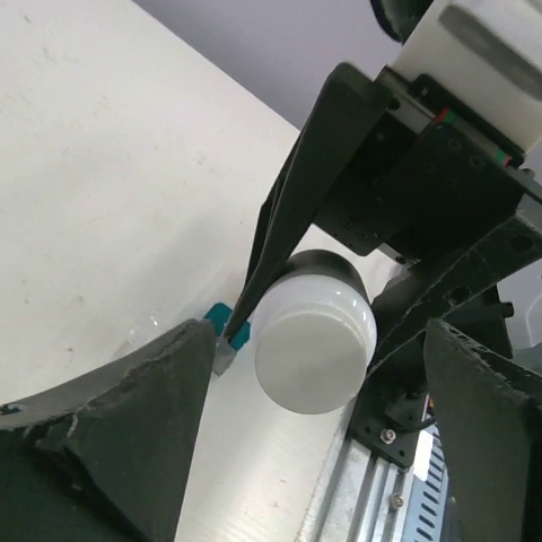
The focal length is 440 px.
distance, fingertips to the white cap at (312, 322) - 0.4 cm.
